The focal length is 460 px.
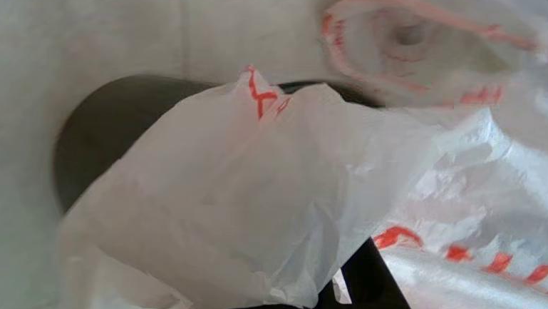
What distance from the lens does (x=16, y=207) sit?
0.43m

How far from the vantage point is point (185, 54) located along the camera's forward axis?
0.49 metres

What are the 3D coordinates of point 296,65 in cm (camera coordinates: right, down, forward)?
(2.7, -11.0, 58.9)

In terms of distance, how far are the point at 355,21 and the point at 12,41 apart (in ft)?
1.21

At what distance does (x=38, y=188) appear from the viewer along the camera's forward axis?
1.453 ft

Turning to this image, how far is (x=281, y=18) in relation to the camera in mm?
552

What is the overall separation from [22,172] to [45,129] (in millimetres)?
47

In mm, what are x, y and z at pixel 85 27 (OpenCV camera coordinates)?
(-177, -119, 433)

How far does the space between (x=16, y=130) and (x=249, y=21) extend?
269 mm

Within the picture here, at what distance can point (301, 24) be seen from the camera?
0.57m

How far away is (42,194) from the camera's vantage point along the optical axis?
446 mm

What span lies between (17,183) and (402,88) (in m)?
0.43

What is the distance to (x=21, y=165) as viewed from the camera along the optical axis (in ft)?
1.41

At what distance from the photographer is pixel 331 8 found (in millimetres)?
550

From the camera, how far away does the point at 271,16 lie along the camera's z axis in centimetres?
54.3

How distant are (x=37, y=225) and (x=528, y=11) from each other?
0.49 metres

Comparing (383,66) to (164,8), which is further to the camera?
(383,66)

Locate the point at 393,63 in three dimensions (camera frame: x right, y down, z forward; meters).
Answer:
(0.150, -0.114, 0.606)

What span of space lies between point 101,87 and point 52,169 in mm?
94
